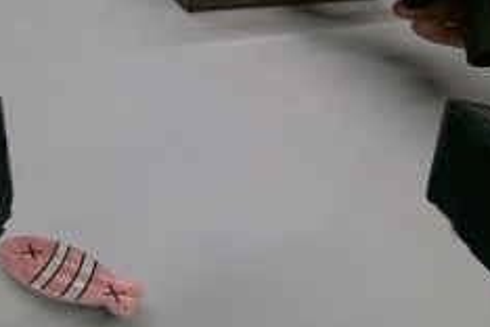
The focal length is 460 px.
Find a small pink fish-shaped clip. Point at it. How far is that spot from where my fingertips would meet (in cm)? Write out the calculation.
Where the fingertips would meet: at (232, 139), depth ≈ 11.2 cm
Small pink fish-shaped clip: at (51, 265), depth ≈ 16.1 cm
Forward = object depth − fingertip depth = 16.1 − 11.2 = 4.9 cm
Right of the fingertips ≈ -6.0 cm
Down from the fingertips ≈ 4.8 cm
Distance = √(forward² + right² + down²) = √(4.9² + (-6.0)² + 4.8²) = 9.1 cm
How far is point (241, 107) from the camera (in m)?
0.271
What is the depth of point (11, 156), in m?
0.203
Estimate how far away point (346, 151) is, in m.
0.261
